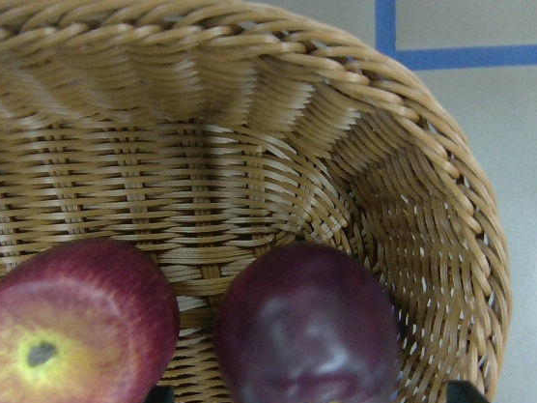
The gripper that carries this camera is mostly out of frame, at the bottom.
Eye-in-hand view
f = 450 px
the red apple near x=73, y=340 lateral displacement relative to the gripper:
left by 8.5 cm
the red apple near x=73, y=340 offset above or below gripper aim (wrist camera):
up by 1.8 cm
